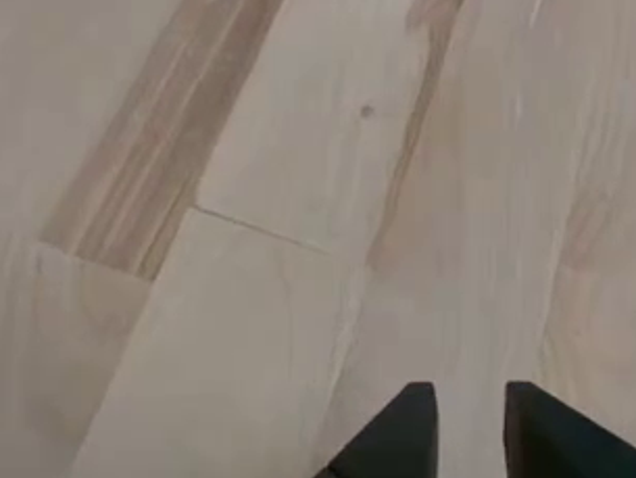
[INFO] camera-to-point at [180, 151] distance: 0.169m
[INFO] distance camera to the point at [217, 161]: 0.169m
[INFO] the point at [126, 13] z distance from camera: 0.182m
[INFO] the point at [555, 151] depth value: 0.183m
